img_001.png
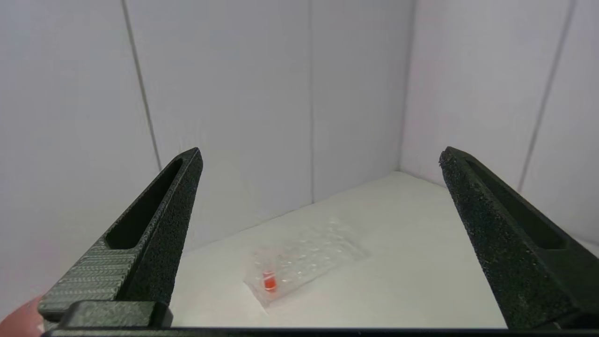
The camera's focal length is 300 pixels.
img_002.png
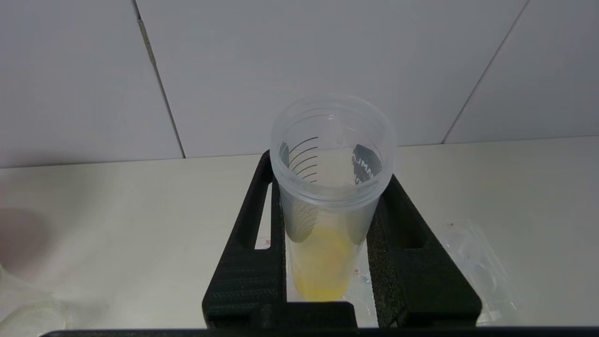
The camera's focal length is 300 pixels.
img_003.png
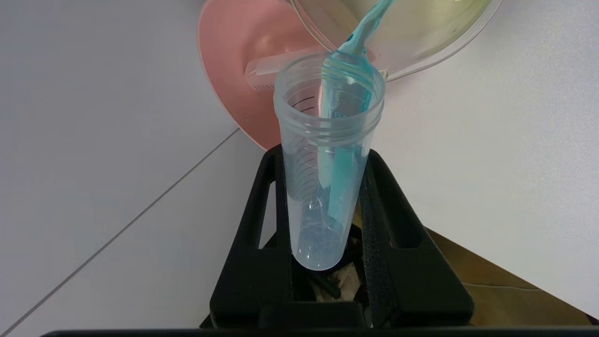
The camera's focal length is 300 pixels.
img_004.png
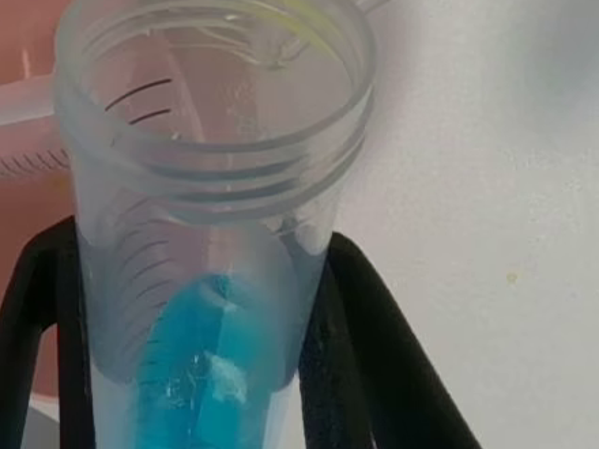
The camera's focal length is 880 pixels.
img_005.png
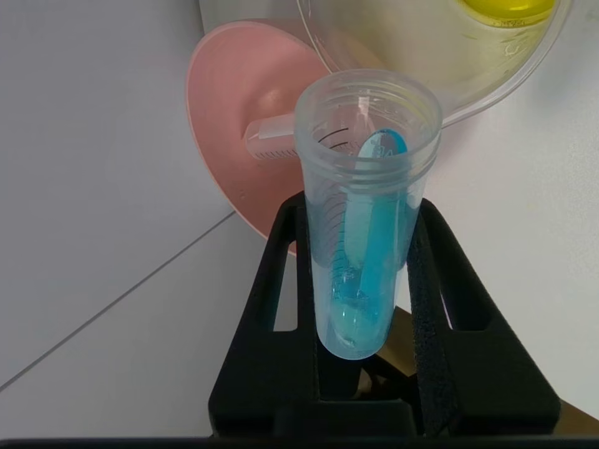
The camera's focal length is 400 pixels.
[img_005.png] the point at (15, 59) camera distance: 23 centimetres
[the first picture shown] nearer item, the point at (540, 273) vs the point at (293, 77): The point at (540, 273)
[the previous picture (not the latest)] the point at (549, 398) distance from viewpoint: 28 centimetres
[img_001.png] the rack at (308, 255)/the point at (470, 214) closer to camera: The point at (470, 214)
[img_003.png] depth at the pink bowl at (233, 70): 27 centimetres
